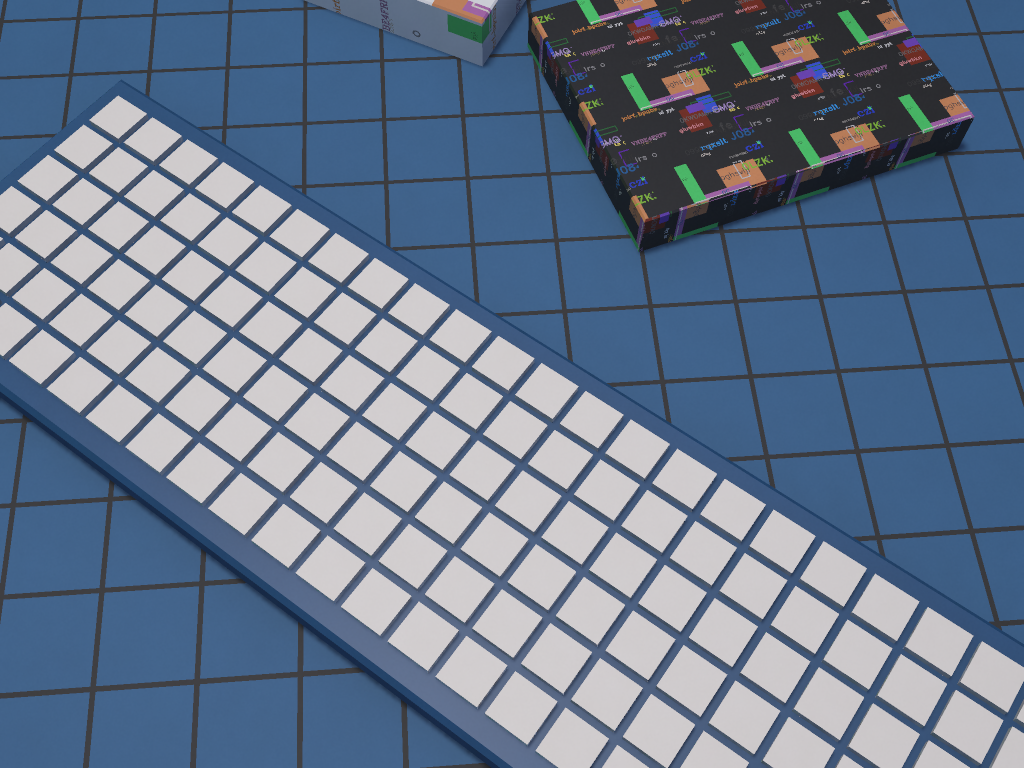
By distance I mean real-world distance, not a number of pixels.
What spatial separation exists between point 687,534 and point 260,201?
20.5 centimetres

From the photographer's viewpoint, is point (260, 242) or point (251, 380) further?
point (260, 242)

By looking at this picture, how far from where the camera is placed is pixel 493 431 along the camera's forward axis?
407 mm

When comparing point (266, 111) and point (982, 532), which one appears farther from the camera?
point (266, 111)

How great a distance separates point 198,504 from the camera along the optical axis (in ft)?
1.298

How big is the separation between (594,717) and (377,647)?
7.1cm

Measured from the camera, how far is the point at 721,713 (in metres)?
0.362

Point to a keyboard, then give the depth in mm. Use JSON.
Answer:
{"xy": [457, 484], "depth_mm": 401}

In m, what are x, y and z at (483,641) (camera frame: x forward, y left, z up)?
(0.375, 0.009, -0.082)

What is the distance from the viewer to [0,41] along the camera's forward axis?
1.681ft

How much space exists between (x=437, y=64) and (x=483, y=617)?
252mm

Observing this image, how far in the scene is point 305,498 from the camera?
394mm

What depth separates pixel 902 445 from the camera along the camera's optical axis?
426mm

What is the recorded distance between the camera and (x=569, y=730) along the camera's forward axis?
35.9 cm

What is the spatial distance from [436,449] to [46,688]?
0.147 meters

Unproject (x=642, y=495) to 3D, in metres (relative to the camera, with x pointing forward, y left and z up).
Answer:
(0.400, -0.044, -0.038)

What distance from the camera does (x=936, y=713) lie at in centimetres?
36.6

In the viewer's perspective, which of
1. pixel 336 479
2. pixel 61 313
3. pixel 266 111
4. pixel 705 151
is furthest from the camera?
pixel 266 111
